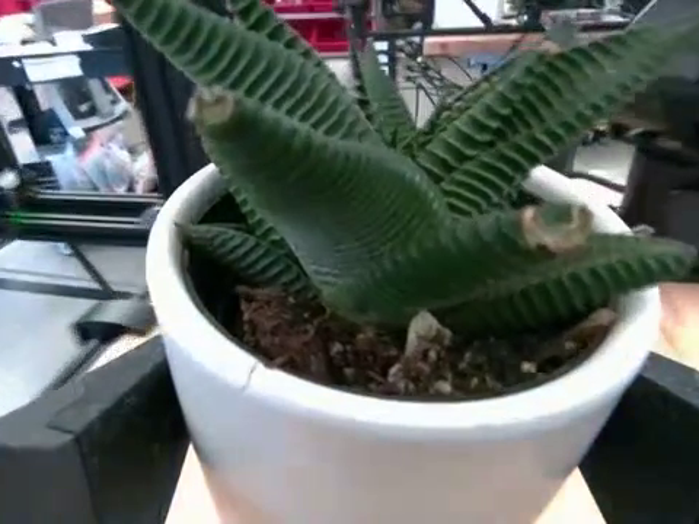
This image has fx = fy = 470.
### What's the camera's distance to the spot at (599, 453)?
From the viewpoint of this photo, the spot at (599, 453) is 0.083m away.

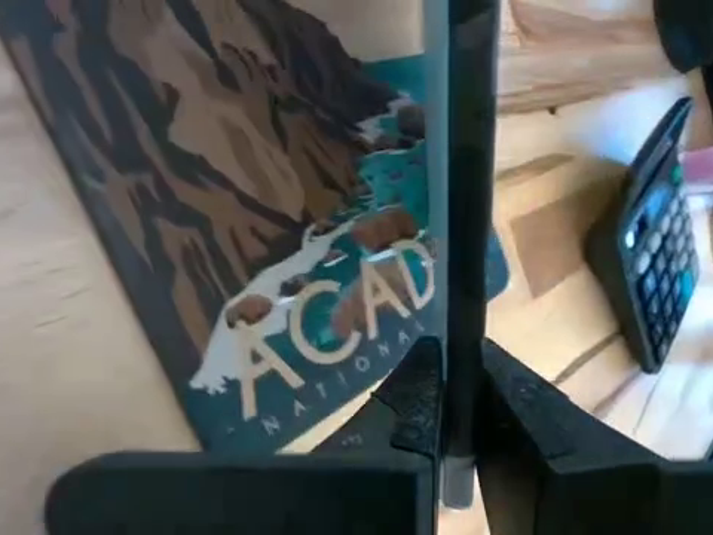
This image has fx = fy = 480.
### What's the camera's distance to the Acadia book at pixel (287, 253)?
From the viewpoint of this photo, the Acadia book at pixel (287, 253) is 0.165m away.

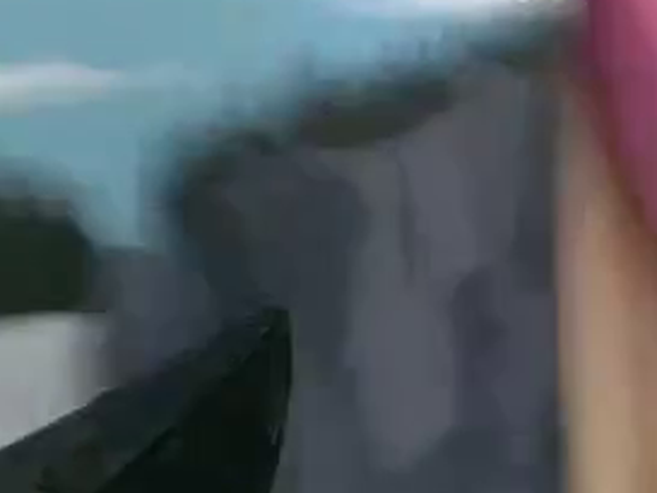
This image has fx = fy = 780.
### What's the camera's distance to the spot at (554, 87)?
From the viewpoint of this photo, the spot at (554, 87) is 0.155m away.

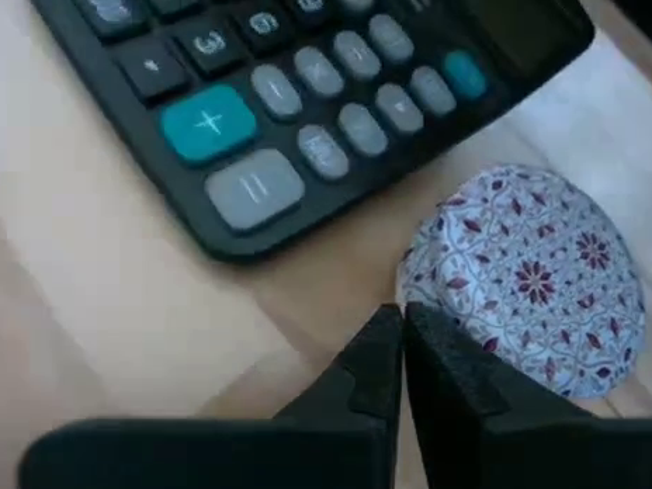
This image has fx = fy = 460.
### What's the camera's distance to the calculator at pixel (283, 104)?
From the viewpoint of this photo, the calculator at pixel (283, 104) is 0.132m away.

